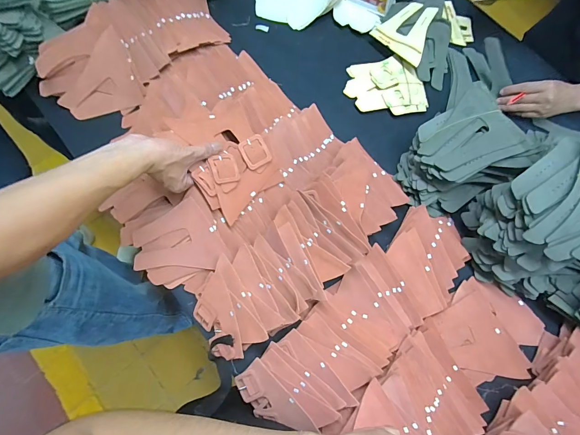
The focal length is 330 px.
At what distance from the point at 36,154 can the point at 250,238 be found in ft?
2.904

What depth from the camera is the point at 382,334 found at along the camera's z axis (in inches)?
21.59

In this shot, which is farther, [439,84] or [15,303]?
[439,84]

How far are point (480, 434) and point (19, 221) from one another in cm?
69.2

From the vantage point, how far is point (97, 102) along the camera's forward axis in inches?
29.31

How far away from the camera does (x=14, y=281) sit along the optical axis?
18.89 inches

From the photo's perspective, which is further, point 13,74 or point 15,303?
point 13,74

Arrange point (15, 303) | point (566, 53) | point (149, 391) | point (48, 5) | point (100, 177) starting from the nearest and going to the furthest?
point (100, 177) → point (15, 303) → point (48, 5) → point (566, 53) → point (149, 391)

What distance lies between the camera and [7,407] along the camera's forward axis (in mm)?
1271

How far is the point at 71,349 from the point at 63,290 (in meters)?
0.953

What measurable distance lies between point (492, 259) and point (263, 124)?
49.9 cm

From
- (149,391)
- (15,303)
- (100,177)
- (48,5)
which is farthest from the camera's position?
(149,391)

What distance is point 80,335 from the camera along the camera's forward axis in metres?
0.636

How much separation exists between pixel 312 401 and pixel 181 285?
0.308 meters

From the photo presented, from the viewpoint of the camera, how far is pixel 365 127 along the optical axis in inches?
28.12

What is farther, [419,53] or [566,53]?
[566,53]

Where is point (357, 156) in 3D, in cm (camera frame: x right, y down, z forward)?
(12.8, -11.3, 60.7)

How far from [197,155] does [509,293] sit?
608 millimetres

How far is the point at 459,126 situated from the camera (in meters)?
0.559

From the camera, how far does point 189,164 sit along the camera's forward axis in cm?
54.6

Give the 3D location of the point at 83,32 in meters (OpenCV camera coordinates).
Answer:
(-0.405, -0.365, 0.691)

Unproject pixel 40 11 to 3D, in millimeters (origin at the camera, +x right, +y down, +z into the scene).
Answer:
(-462, -384, 660)

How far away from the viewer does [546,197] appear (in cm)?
42.5
